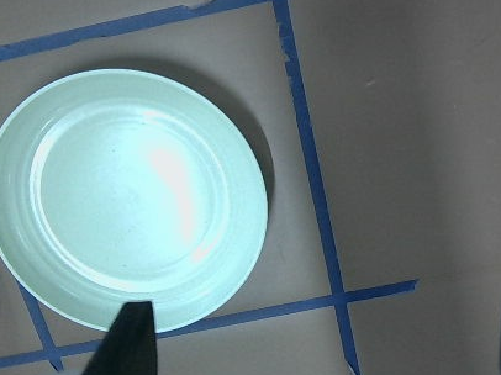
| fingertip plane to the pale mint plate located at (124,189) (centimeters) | 26 |
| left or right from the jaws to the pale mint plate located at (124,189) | left |
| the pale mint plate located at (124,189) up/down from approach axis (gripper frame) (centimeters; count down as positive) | 3 |
